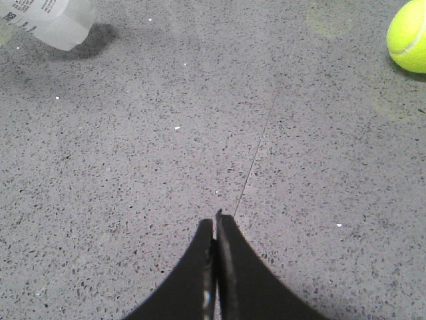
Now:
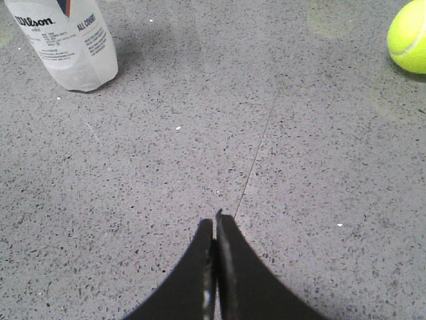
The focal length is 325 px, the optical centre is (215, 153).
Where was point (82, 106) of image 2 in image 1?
[81, 105]
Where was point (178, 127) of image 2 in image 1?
[177, 127]
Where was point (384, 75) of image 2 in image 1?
[384, 75]
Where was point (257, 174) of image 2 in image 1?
[256, 174]
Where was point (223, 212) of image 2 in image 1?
[222, 212]
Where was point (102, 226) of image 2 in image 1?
[100, 226]
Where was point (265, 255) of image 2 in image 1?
[264, 256]
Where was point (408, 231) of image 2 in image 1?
[407, 231]
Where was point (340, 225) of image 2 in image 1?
[339, 225]
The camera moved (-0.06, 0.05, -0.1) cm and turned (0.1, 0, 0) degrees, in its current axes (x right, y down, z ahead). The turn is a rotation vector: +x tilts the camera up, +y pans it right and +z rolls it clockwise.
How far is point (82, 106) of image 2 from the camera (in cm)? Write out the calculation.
Same point in image 1: (81, 105)
Lens distortion: small
With the camera's turn undone = (81, 105) rotated by (-0.1, 0, 0) degrees = (81, 106)
Disparity in x = 81 - 82 = -1 px, too small to triangulate
Estimated depth ≈ 33.5 cm
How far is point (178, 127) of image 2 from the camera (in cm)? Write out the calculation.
Same point in image 1: (177, 127)
Lens distortion: small
With the camera's turn undone = (177, 127) rotated by (-0.1, 0, 0) degrees = (177, 128)
Disparity in x = 177 - 178 = -1 px, too small to triangulate
Estimated depth ≈ 29.8 cm
